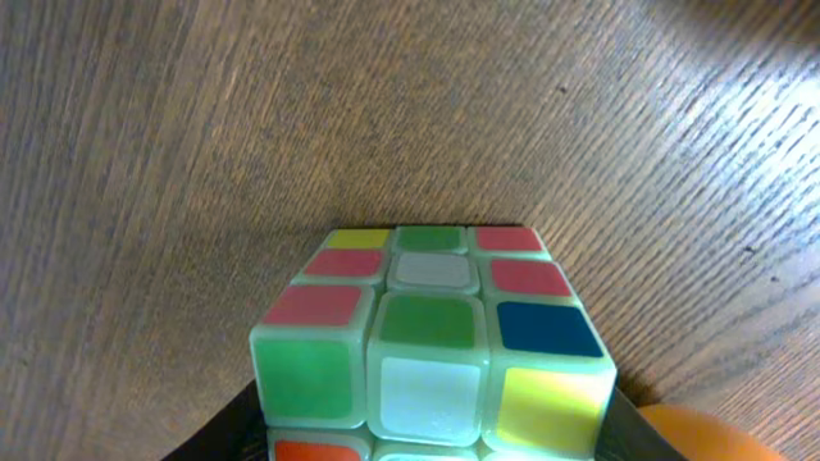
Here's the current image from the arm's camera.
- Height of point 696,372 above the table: 0 cm.
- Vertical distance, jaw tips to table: 3 cm.
